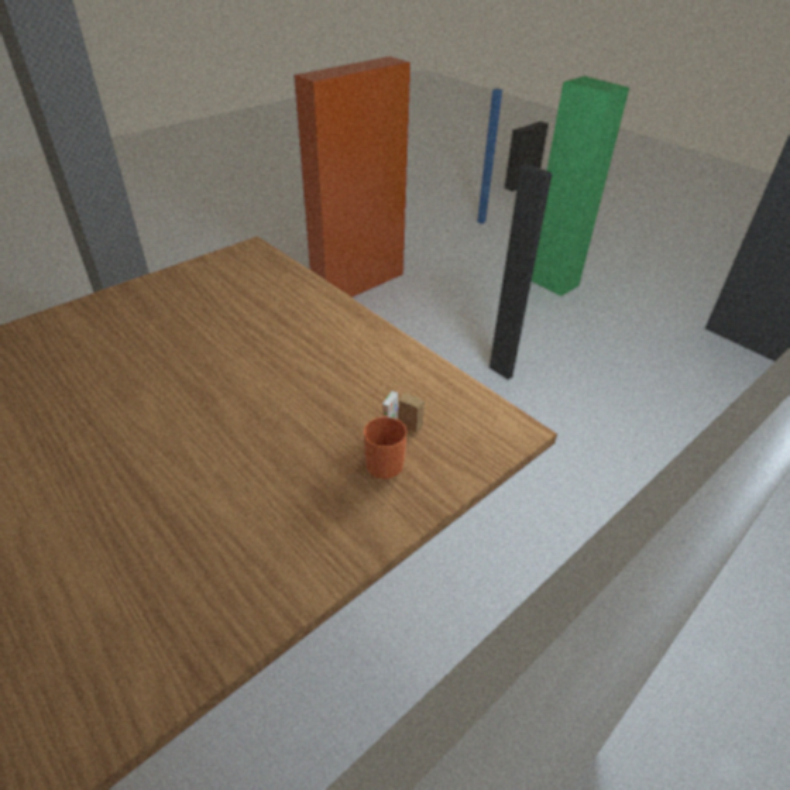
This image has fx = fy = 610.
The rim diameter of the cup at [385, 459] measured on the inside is 7 centimetres.
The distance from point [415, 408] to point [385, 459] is 12 centimetres.
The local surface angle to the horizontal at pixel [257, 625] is 0 deg.
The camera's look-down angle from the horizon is 41 deg.
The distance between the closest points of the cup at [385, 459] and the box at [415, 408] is 6 centimetres.
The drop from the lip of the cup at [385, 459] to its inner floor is 7 centimetres.
